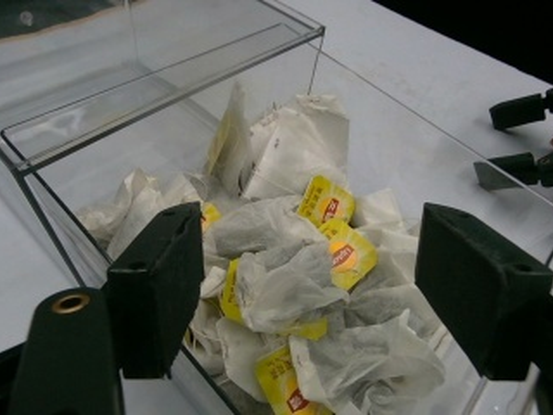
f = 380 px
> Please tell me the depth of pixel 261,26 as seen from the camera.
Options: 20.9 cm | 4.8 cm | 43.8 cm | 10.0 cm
20.9 cm
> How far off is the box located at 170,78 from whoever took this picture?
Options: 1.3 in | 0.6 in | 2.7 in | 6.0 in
6.0 in
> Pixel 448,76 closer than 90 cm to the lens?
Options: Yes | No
Yes
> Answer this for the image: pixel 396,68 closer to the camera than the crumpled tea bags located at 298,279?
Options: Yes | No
No
